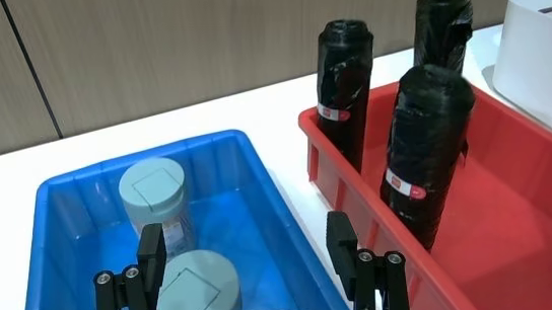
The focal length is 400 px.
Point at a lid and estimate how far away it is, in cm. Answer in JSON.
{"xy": [151, 185], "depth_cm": 28.8}
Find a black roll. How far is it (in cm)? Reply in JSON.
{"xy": [345, 42], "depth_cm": 29.6}
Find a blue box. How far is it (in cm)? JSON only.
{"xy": [83, 234], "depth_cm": 34.8}
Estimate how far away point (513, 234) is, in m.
0.32
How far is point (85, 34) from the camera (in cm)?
42.9
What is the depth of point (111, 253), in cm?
33.4
